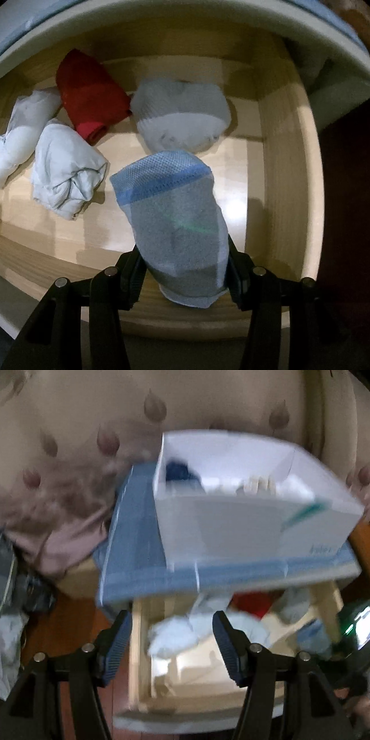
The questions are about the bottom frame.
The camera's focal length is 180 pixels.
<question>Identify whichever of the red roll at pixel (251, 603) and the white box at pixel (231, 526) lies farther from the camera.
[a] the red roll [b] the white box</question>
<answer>a</answer>
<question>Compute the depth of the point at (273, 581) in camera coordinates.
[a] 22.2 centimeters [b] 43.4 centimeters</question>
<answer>a</answer>
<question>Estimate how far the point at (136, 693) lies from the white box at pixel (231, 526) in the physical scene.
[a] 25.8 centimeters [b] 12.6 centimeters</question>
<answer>a</answer>
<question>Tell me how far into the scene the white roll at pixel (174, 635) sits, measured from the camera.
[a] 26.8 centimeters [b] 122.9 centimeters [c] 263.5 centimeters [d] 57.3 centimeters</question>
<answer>a</answer>
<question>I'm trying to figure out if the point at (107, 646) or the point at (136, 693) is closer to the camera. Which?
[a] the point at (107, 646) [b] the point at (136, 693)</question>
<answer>a</answer>
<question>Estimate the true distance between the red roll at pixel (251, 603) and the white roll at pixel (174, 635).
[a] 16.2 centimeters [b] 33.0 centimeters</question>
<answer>a</answer>
